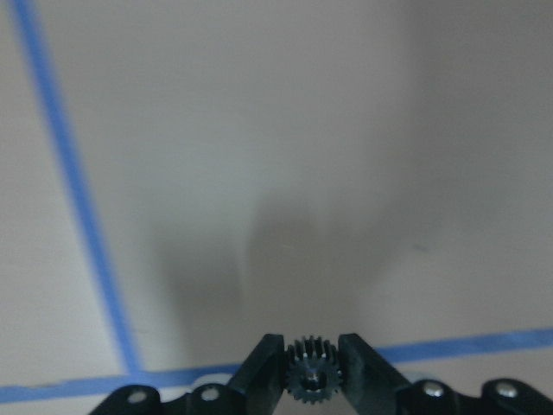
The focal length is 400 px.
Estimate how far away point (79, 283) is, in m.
0.203
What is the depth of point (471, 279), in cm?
19.0
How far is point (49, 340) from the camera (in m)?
0.212
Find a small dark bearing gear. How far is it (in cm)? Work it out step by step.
Pixel: (314, 375)
Edge pixels: (288, 370), (340, 370)
Size in the image = 340 - 288 = 52 px
Real size ≈ 1.8 cm
Distance from the camera = focal length · real size / size in the image = 400 · 1.8 / 52 = 13.8 cm
